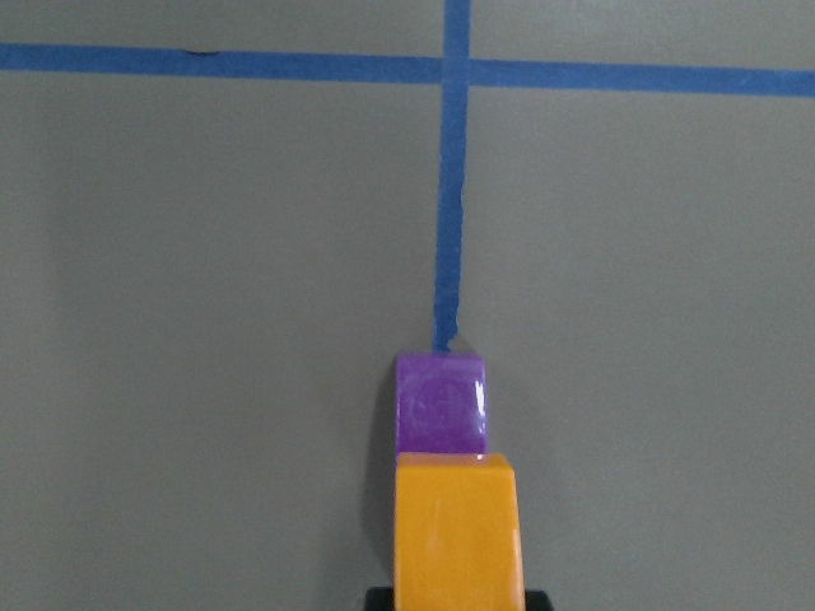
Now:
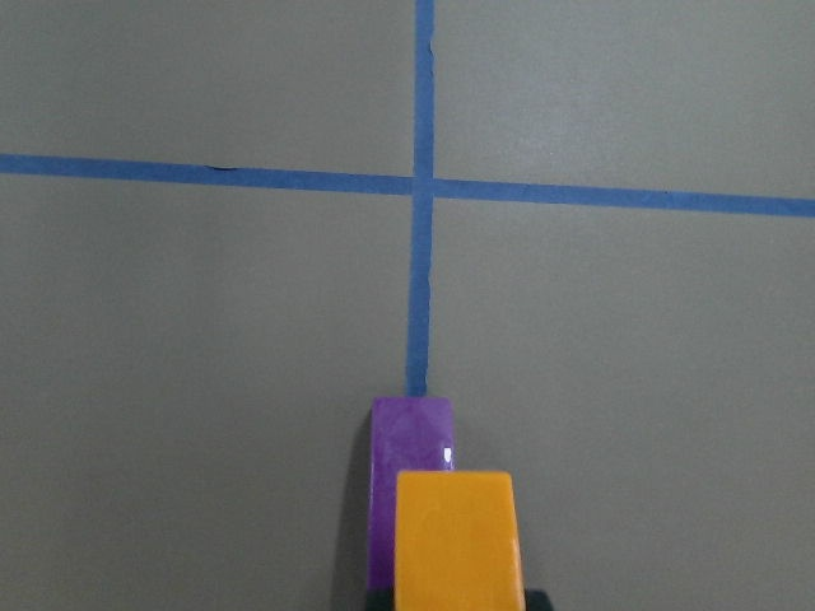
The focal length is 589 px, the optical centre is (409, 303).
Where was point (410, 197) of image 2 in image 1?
[439, 87]
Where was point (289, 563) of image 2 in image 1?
[315, 509]
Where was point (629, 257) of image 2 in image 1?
[711, 164]
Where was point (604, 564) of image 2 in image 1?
[641, 510]
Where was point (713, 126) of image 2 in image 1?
out of view
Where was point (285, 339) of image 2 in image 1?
[295, 274]
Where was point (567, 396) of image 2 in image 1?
[618, 336]
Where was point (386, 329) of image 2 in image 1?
[411, 260]
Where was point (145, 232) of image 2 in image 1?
[117, 143]
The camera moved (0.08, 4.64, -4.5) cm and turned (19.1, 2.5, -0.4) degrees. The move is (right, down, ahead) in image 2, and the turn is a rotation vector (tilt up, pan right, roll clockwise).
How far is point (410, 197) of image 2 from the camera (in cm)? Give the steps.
Match in image 1: (439, 87)
Lens distortion: small
Without the rotation = (439, 87) rotated by (-19.1, -2.5, 0.4) degrees = (413, 293)
Parallax in y = 293 − 197 = 96 px
Pixels from centre = 293 − 303 = -10 px
Depth = (focal length × move down − pixels from centre × move ahead) ÷ parallax = (589 × 4.64 − (-10) × (-4.5)) ÷ 96 = (2732.96 − 45) ÷ 96 = 2687.96 ÷ 96 = 28.0 cm
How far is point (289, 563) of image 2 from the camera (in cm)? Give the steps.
Match in image 1: (315, 509)
Lens distortion: small
Without the rotation = (315, 509) rotated by (-19.1, -2.5, 0.4) degrees = (263, 772)
Parallax in y = 772 − 563 = 209 px
Pixels from centre = 772 − 303 = 469 px
Depth = (focal length × move down − pixels from centre × move ahead) ÷ parallax = (589 × 4.64 − 469 × (-4.5)) ÷ 209 = (2732.96 − (-2110.5)) ÷ 209 = 4843.46 ÷ 209 = 23.2 cm
